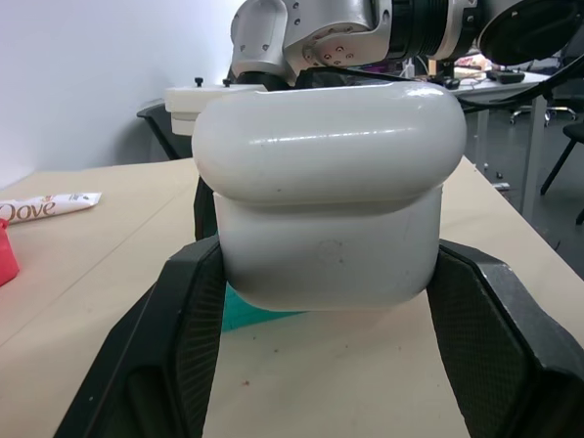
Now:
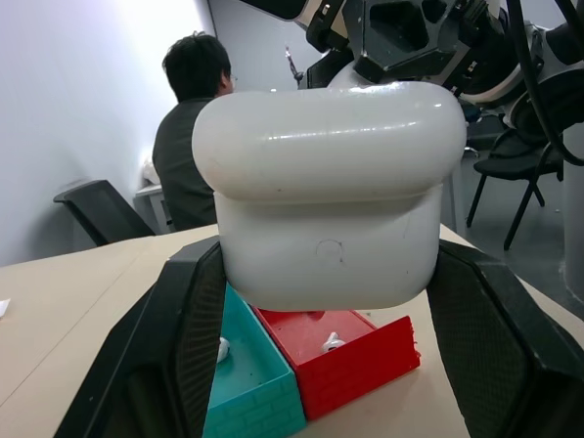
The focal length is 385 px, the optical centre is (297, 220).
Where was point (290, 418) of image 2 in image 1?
hidden
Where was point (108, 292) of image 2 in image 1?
[176, 198]
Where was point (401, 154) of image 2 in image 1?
moved
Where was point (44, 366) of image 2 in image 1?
[124, 246]
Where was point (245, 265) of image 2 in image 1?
moved
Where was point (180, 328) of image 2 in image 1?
on the gripper
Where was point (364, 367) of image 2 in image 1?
hidden
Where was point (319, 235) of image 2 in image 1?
moved
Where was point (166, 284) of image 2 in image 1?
on the gripper
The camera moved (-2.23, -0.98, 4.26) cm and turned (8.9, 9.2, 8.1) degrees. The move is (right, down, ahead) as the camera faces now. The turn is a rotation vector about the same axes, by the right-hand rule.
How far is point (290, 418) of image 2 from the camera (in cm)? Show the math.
Same point in image 1: hidden, so can't triangulate
Estimated depth ≈ 22.6 cm
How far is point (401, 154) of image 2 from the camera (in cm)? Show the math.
Same point in image 1: it moved, so can't triangulate
Estimated depth ≈ 7.2 cm
